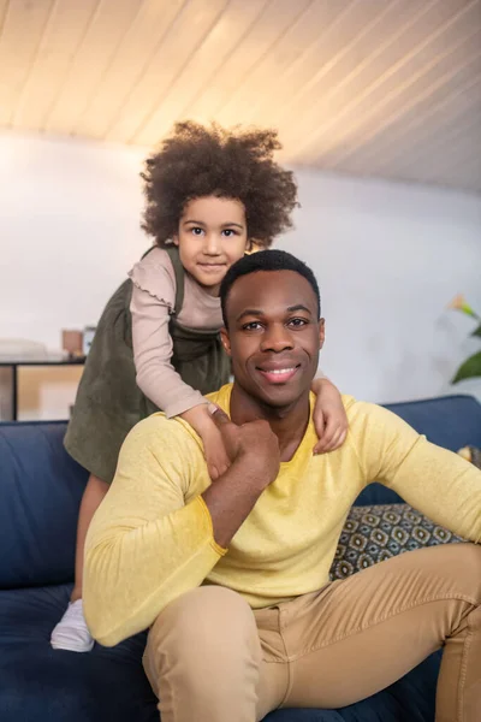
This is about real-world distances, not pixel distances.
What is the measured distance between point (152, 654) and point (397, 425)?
630mm

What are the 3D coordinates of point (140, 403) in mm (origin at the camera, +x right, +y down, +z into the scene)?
(-263, 112, 1992)

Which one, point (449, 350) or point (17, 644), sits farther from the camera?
point (449, 350)

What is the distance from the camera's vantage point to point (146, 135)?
432cm

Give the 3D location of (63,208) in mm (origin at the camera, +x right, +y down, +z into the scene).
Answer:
(-999, -857, 4289)

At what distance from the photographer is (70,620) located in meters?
1.72

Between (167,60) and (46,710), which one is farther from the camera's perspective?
(167,60)

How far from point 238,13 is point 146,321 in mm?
1983

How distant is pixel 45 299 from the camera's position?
4262mm

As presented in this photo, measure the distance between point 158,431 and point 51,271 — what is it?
10.2 ft

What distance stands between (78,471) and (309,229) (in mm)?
3273

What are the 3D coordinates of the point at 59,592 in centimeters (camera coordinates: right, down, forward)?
(-47, 60, 198)

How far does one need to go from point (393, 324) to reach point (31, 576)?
3796 millimetres

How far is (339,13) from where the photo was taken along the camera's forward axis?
10.9ft

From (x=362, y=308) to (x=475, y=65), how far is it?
5.98 feet

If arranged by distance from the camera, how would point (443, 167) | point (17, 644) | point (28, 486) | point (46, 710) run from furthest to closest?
point (443, 167) > point (28, 486) > point (17, 644) > point (46, 710)

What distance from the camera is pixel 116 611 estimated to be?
1.13m

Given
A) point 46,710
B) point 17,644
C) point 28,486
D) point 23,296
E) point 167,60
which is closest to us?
point 46,710

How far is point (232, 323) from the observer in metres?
1.50

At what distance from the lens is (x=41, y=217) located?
166 inches

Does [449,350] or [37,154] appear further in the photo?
[449,350]

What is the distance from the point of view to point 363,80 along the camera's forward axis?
12.8 feet

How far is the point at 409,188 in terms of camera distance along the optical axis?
5.35m
